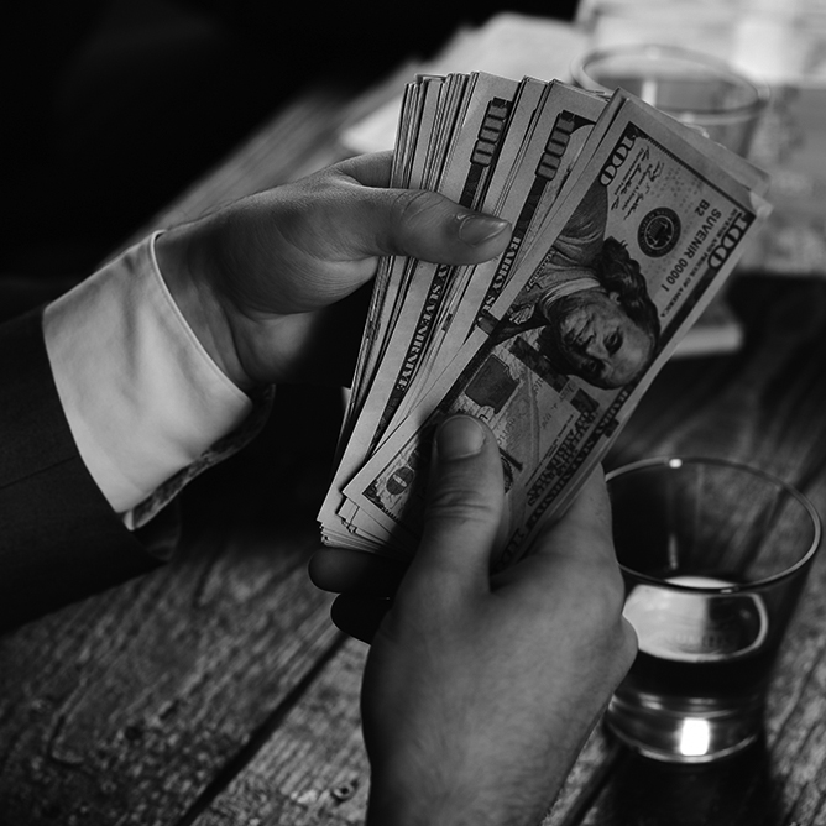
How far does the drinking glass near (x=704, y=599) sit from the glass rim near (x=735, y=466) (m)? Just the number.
0.068
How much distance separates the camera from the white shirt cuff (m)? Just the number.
0.699
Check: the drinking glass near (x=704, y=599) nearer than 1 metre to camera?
yes
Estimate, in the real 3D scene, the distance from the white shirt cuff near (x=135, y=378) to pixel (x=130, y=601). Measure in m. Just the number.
0.083
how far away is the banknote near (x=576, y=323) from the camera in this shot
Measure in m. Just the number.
0.637
